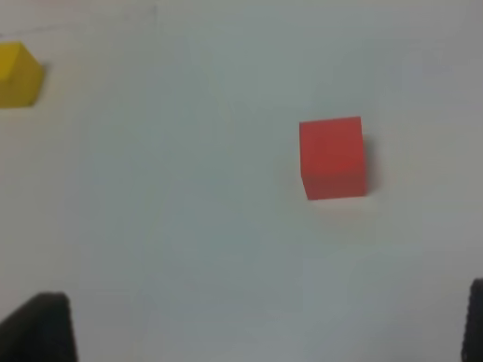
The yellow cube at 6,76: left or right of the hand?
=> left
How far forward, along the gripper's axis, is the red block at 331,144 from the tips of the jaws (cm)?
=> 23.4 centimetres
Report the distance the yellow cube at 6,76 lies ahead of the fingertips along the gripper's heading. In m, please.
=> 0.339 metres
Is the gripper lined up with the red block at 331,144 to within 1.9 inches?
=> no
